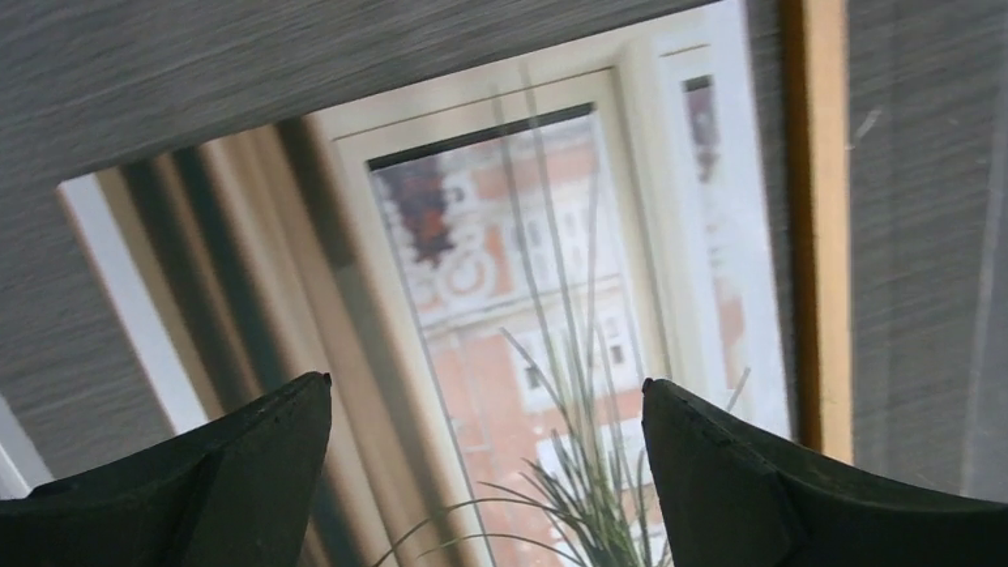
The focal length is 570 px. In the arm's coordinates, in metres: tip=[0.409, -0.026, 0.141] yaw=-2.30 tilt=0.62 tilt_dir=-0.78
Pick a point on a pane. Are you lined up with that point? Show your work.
Pane: at (461, 260)
Going straight down, the gripper lands at: (480, 293)
Offset right in the image ≈ -0.008 m
Offset up in the image ≈ 0.015 m
Image right, in the arm's axes = (cos(yaw), sin(yaw)) = (cos(-2.30), sin(-2.30)) = (-0.666, -0.746)
Image up, in the arm's axes = (-sin(yaw), cos(yaw)) = (0.746, -0.666)
Move = offset right × image right + offset up × image up = -0.008 × (-0.666, -0.746) + 0.015 × (0.746, -0.666) = (0.017, -0.004) m
Goal = tip + move = (0.409, -0.026) + (0.017, -0.004) = (0.426, -0.030) m
Distance to move = √(0.017² + (-0.004)²) = 0.017 m
Lined up (within 0.02 m)? 0.017 < 0.02, so yes
